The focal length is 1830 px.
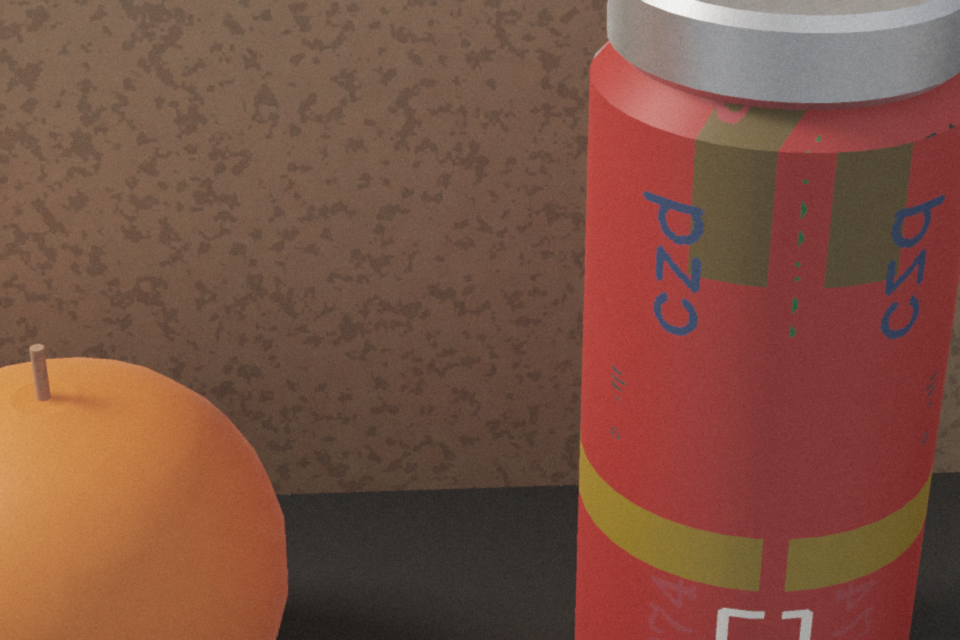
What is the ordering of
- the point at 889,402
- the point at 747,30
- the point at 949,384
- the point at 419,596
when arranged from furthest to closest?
the point at 949,384 > the point at 419,596 > the point at 889,402 > the point at 747,30

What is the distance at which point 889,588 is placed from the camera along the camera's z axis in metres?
0.325

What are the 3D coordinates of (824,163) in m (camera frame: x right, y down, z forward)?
(0.052, -0.024, 0.275)

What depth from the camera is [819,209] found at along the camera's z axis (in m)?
0.279

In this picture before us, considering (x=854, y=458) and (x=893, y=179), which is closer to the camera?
(x=893, y=179)

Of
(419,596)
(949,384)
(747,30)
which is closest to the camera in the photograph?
(747,30)

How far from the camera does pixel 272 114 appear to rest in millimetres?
382

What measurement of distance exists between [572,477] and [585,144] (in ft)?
0.280

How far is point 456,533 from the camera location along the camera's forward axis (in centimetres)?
41.4

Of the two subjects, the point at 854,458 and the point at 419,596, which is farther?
the point at 419,596

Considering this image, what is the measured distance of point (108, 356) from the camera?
1.338 ft

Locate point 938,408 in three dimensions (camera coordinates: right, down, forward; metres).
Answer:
(0.080, 0.015, 0.318)

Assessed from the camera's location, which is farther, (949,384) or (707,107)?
(949,384)

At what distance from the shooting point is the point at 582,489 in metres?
0.338

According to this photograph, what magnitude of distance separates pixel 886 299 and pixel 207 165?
0.520 ft

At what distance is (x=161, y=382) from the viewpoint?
0.338m

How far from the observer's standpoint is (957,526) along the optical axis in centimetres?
41.6

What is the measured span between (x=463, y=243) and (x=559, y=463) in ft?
0.205

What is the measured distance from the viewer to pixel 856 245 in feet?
0.928

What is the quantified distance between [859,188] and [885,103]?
0.044 ft

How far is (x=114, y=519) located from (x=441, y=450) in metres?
0.129

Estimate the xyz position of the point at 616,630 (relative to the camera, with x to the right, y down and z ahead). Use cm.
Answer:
(2.5, 5.7, 33.5)
